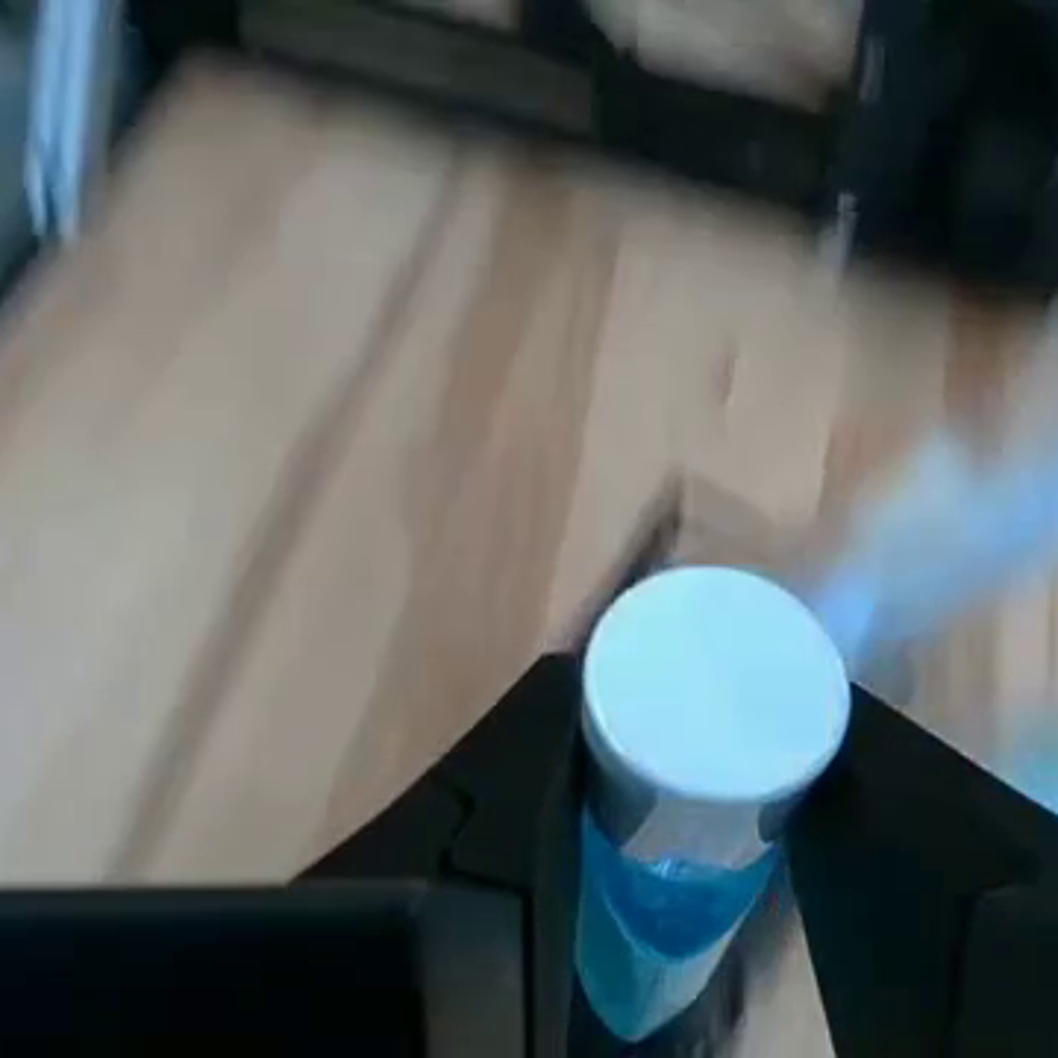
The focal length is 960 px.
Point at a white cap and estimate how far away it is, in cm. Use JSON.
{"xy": [718, 692], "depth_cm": 8.1}
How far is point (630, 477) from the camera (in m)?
0.366
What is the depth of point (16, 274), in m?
0.381
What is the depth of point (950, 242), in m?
0.423
